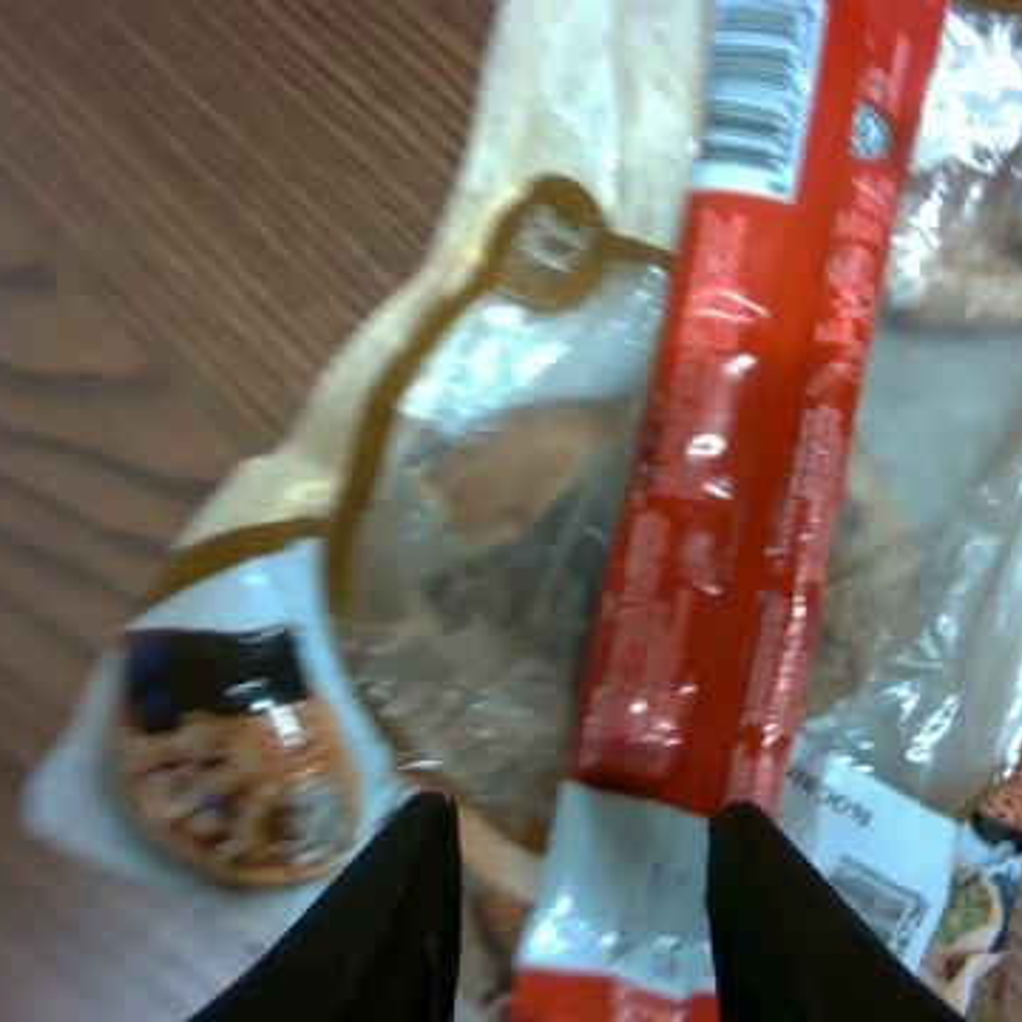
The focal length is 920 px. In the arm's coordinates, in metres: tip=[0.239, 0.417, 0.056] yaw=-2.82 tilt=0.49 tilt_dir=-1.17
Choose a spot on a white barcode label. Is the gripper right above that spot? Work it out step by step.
White barcode label: at (776, 46)
Going straight down, the gripper lands at: (602, 783)
Error right in the image ≈ 0.024 m
Error up in the image ≈ 0.101 m
Image right, in the arm's axes = (cos(yaw), sin(yaw)) = (cos(-2.82), sin(-2.82)) = (-0.949, -0.316)
Image up, in the arm's axes = (-sin(yaw), cos(yaw)) = (0.316, -0.949)
Move = error right * image right + error up * image up = 0.024 * (-0.949, -0.316) + 0.101 * (0.316, -0.949) = (0.009, -0.103) m
Target = tip + move = (0.239, 0.417) + (0.009, -0.103) = (0.248, 0.314) m
Distance to move = sqrt(0.009^2 + (-0.103)^2) = 0.103 m
Lined up (within 0.02 m)? 0.103 >= 0.02, so no
